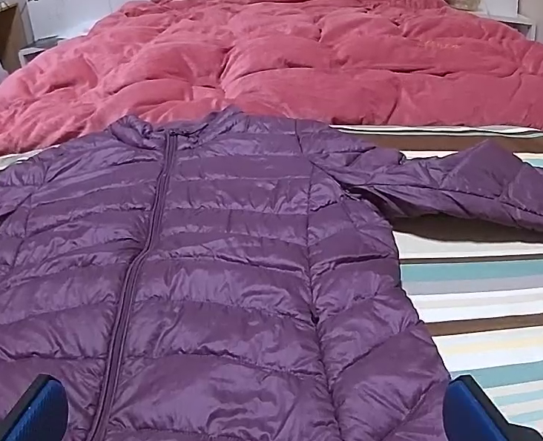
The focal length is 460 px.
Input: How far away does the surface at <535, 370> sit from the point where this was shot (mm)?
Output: 277
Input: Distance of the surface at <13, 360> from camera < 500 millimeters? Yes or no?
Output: yes
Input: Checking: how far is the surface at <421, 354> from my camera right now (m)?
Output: 0.27
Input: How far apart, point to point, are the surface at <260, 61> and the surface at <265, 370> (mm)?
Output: 790
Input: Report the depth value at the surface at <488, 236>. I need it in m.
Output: 0.41
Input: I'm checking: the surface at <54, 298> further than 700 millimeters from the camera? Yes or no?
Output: no
